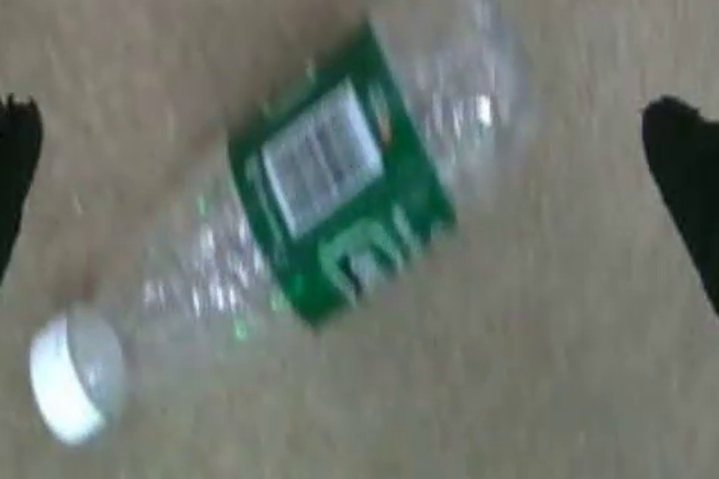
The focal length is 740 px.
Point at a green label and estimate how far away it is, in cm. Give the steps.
Pixel: (339, 184)
Opposite edges: (249, 219), (417, 138)
Size in pixels = sqrt((417 - 249)**2 + (219 - 138)**2) = 187 px
True size ~ 5.5 cm
Distance = focal length * true size / size in pixels = 740 * 5.5 / 187 = 21.8 cm
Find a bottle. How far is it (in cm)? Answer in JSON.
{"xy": [404, 126], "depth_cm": 22.1}
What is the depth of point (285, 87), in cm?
24.5
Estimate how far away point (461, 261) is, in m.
0.274
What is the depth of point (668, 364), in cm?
27.5
